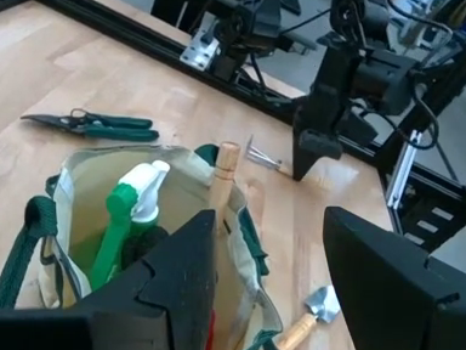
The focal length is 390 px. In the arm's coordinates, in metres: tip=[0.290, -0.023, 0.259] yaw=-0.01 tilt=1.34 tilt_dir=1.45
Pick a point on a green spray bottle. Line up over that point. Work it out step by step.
Green spray bottle: pixel (129, 220)
Where the gripper would land: below the picture
Gap right in the picture ≈ -0.025 m
Gap up in the picture ≈ 0.092 m
Picture right, in the arm's axes = (cos(yaw), sin(yaw)) = (cos(-0.01), sin(-0.01)) = (1.000, -0.010)
Picture up, in the arm's axes = (-sin(yaw), cos(yaw)) = (0.010, 1.000)
Move = gap right · picture right + gap up · picture up = -0.025 · (1.000, -0.010) + 0.092 · (0.010, 1.000) = (-0.024, 0.092) m
Goal = tip + move = (0.290, -0.023) + (-0.024, 0.092) = (0.266, 0.069) m
Length of the move = √((-0.024)² + 0.092²) = 0.095 m
Lined up before moving (within 0.02 m)? 0.095 ≥ 0.02, so no
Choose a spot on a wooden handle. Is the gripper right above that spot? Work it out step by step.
Wooden handle: pixel (227, 168)
Where the gripper would land: below the picture
Gap right in the picture ≈ 0.033 m
Gap up in the picture ≈ 0.163 m
Picture right, in the arm's axes = (cos(yaw), sin(yaw)) = (cos(-0.01), sin(-0.01)) = (1.000, -0.010)
Picture up, in the arm's axes = (-sin(yaw), cos(yaw)) = (0.010, 1.000)
Move = gap right · picture right + gap up · picture up = 0.033 · (1.000, -0.010) + 0.163 · (0.010, 1.000) = (0.035, 0.163) m
Goal = tip + move = (0.290, -0.023) + (0.035, 0.163) = (0.325, 0.140) m
Length of the move = √(0.035² + 0.163²) = 0.167 m
Lined up (within 0.02 m)? 0.167 ≥ 0.02, so no
